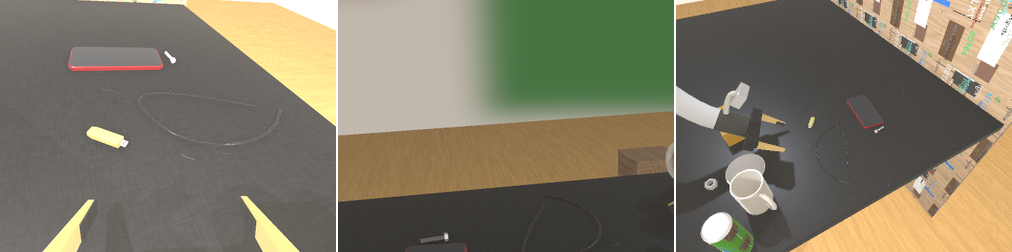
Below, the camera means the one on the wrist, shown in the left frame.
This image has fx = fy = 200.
the phone side-to-side offset from the gripper axis:
left: 3 in
the bolt gripper-relative location:
right: 0 in, then up: 5 in, then forward: 10 in
range to the plug:
9 in
forward distance from fingertips along the gripper's axis to the phone:
9 in
the phone above/below tool axis (wrist cam):
up: 5 in
the plug left or right of hand:
left
